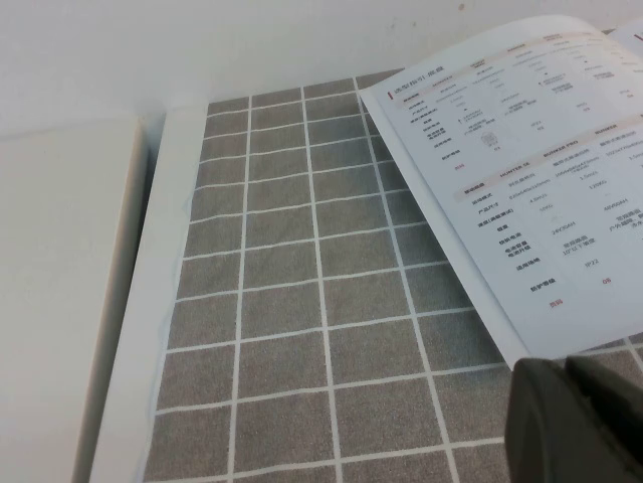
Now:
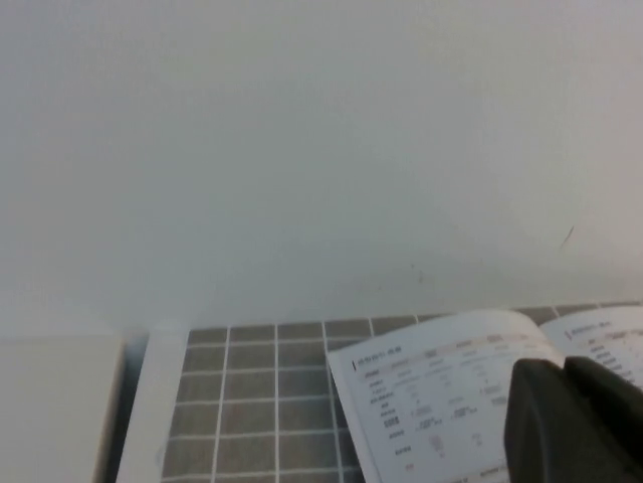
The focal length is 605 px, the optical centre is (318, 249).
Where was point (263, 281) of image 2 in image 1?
[279, 27]
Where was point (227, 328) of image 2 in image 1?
[249, 97]
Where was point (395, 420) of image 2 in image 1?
[440, 131]
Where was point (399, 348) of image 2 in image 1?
[441, 68]
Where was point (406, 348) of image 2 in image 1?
[449, 66]
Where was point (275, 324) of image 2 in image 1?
[301, 87]
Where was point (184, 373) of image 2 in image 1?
[206, 138]
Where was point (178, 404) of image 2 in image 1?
[202, 162]
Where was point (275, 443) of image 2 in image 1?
[309, 180]
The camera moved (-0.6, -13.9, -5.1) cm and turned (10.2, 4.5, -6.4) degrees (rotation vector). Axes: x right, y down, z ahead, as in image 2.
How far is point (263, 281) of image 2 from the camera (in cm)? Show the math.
Same point in image 1: (279, 27)
Lens distortion: small
Corrected for the turn = (279, 27) rotated by (-10.2, -4.5, 6.4) degrees = (252, 136)
Parallax in y = 136 - 281 = -145 px
Pixels from centre = 136 - 249 = -113 px
Depth = (focal length · move down - pixels from centre · move ahead) / parallax = (605 · (-13.9) - (-113) · (-5.1)) / (-145) = (-8409.5 - 576.3) / (-145) = -8985.8 / (-145) = 62.0 cm
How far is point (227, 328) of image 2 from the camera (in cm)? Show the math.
Same point in image 1: (249, 97)
Lens distortion: small
Corrected for the turn = (249, 97) rotated by (-10.2, -4.5, 6.4) degrees = (214, 197)
Parallax in y = 197 - 328 = -131 px
Pixels from centre = 197 - 249 = -52 px
Depth = (focal length · move down - pixels from centre · move ahead) / parallax = (605 · (-13.9) - (-52) · (-5.1)) / (-131) = (-8409.5 - 265.2) / (-131) = -8674.7 / (-131) = 66.2 cm
